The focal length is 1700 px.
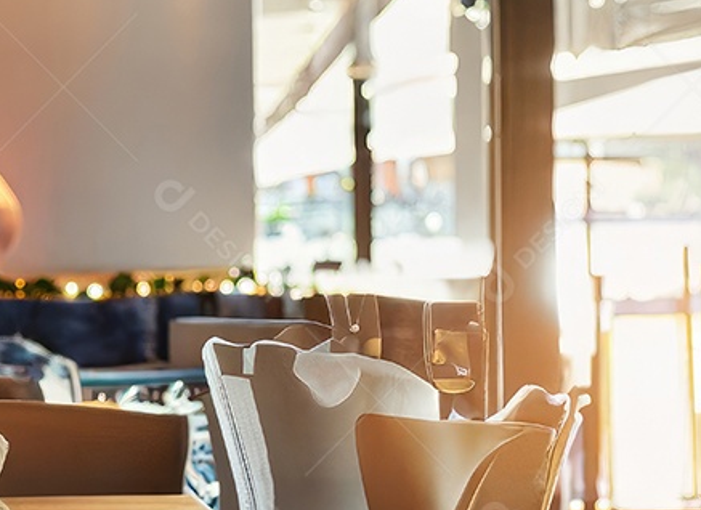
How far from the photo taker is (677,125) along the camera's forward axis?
7129 mm

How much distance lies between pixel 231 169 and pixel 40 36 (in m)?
1.19

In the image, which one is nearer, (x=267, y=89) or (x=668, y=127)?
(x=668, y=127)

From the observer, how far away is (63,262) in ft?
28.8

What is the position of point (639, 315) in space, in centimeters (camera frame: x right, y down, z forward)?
(120, 25, 703)

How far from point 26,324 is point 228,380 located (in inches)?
172

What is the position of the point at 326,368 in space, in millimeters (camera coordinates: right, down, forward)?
(-45, 214, 3206)

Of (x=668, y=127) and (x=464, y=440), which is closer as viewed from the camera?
(x=464, y=440)

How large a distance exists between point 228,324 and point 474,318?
1.50 feet

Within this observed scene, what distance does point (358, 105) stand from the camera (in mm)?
7534

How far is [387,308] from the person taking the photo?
3225 millimetres

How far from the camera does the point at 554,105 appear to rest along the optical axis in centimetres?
453

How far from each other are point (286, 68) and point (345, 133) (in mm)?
949

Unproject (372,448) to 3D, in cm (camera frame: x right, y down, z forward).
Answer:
(3, 24, 206)

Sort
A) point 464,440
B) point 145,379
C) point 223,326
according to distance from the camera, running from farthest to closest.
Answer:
point 145,379 → point 223,326 → point 464,440

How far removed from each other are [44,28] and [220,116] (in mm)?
1004

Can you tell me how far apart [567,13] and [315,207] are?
1602 mm

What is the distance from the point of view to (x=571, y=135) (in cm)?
725

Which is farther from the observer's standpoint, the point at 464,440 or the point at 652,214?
the point at 652,214

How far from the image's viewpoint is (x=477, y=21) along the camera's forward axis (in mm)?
6210

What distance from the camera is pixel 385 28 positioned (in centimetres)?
751

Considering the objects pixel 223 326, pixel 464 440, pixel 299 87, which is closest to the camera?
pixel 464 440

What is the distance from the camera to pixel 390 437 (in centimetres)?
203
